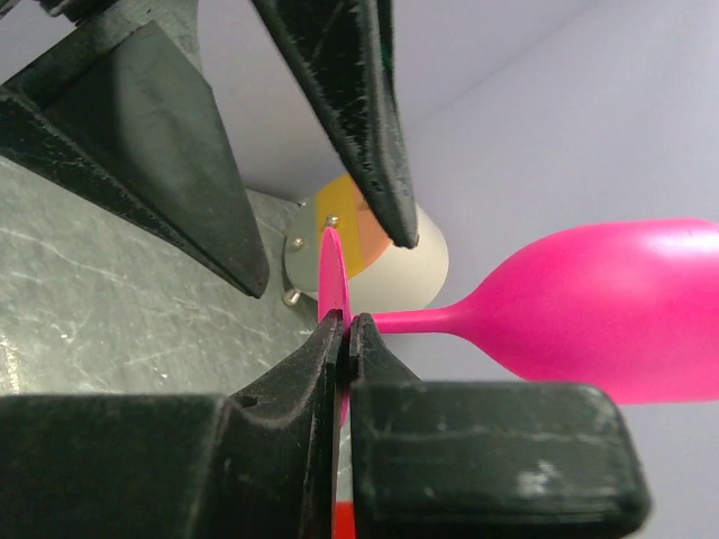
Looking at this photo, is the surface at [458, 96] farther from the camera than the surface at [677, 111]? yes
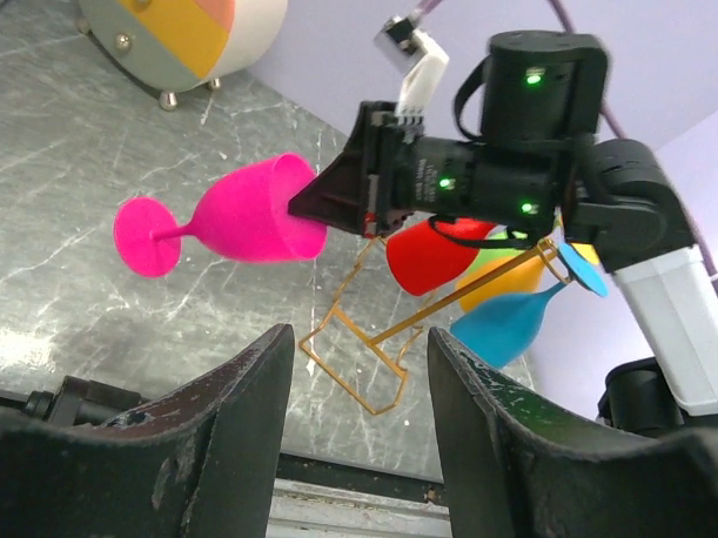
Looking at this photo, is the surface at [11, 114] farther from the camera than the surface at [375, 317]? no
